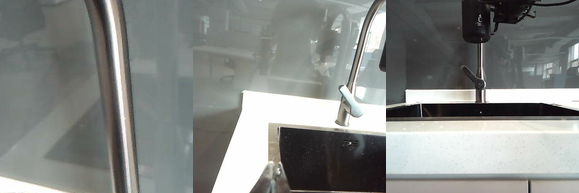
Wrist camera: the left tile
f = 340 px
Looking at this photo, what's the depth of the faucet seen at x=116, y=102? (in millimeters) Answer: Around 253mm.
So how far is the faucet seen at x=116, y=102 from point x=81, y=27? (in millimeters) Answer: Around 101mm.
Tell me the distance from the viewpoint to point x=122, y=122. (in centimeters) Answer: Around 26.2cm.
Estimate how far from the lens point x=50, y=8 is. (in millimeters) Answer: Around 324mm.
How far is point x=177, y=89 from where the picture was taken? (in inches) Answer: Around 12.3in.
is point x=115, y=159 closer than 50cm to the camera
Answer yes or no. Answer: Yes.
